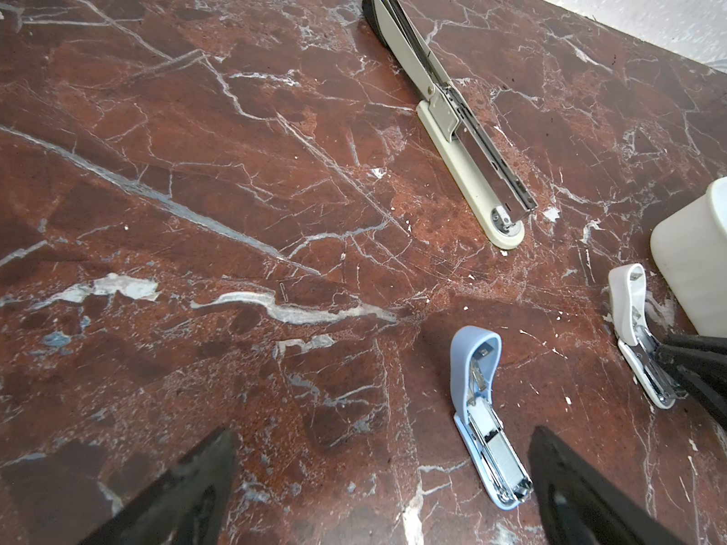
Order point (585, 100) and point (250, 381) by distance to the camera: which is closest? Tell me briefly. Answer: Point (250, 381) is the nearer one.
how far away is point (280, 379) from point (20, 62)
(in centimeters) Tell me briefly. Answer: Just about 26.4 centimetres.
Between point (170, 440) and point (585, 100), what's the distance? (in centimeters) Tell me briefly. Answer: I get 52.1 centimetres.
Compared to point (170, 440), how much farther from the lens is point (20, 62)? (in centimeters) Tell me briefly. Answer: Estimated 5.6 centimetres.
How far is point (280, 379) from where the picture was taken? (in centimeters) Tell me briefly. Answer: 18.3 centimetres or so.
Which has the larger distance to the camera, point (139, 448) or point (521, 109)? Tell me briefly. Answer: Point (521, 109).
what's the real distance point (250, 381) to point (521, 109)
(in centimeters) Tell me briefly. Answer: Close to 36.7 centimetres.
